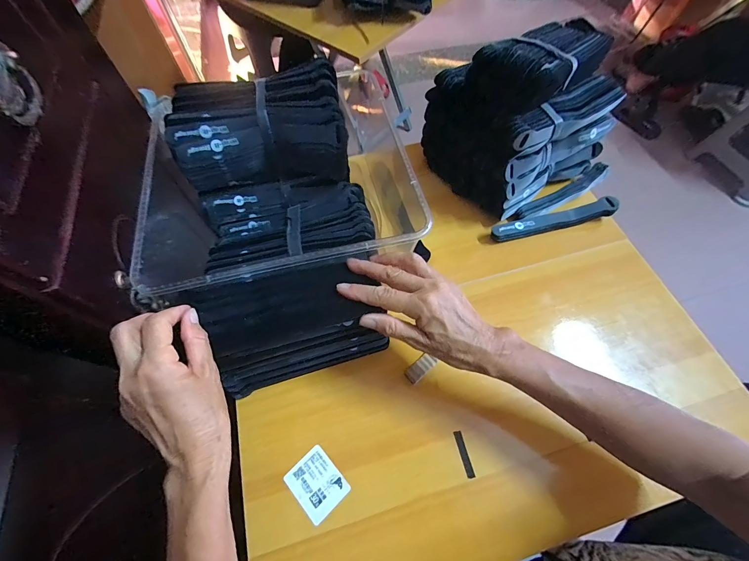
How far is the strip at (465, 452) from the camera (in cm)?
35.7
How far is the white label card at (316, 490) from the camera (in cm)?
34.9
